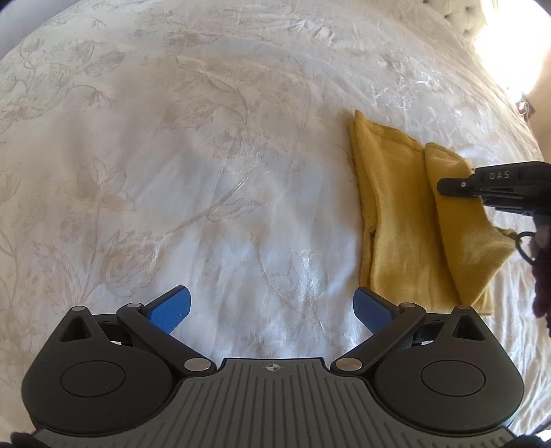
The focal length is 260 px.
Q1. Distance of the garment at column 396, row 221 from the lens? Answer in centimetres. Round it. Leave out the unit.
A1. 25

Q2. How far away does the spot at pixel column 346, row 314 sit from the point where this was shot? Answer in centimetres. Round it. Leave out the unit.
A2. 20

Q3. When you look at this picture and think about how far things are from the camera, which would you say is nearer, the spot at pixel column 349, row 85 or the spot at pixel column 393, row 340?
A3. spot at pixel column 393, row 340

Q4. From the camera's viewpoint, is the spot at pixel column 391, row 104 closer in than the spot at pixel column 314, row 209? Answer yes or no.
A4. no

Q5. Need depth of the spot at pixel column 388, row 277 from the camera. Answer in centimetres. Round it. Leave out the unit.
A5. 22

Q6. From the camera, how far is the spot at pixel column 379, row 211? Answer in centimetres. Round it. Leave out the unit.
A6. 24

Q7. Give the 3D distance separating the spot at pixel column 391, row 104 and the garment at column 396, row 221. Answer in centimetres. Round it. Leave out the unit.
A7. 22

